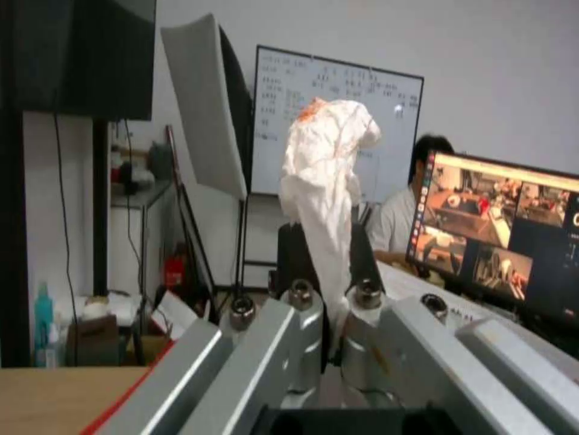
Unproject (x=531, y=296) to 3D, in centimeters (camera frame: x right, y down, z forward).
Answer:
(81.6, 20.7, 98.6)

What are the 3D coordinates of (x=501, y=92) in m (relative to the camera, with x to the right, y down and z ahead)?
(2.170, -0.955, 3.006)

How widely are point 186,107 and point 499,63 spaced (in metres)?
3.074

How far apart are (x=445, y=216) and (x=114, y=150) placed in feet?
8.047

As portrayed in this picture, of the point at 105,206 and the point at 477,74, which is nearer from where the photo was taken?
the point at 105,206

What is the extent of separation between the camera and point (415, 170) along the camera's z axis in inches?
74.08

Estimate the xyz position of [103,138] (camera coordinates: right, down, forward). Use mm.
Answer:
(-763, -234, 1182)

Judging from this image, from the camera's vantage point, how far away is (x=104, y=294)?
133.1cm

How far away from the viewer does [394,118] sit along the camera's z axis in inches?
113.65

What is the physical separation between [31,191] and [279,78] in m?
2.049

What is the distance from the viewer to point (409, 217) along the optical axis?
72.73 inches

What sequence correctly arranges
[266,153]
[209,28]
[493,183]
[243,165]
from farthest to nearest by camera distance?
[266,153], [243,165], [209,28], [493,183]

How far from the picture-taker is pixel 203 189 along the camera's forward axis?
284.9cm

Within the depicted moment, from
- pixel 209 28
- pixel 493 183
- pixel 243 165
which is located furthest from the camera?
pixel 243 165

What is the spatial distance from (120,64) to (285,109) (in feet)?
5.667

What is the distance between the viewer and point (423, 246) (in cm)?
119.1

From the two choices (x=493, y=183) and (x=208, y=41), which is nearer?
(x=493, y=183)

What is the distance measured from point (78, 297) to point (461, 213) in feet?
4.997

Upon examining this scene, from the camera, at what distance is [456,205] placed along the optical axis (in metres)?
1.151

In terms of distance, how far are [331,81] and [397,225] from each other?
1317 mm

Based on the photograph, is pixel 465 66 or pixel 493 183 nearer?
pixel 493 183

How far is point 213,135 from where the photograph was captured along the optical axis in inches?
63.49

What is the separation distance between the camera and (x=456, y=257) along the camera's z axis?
112.2cm
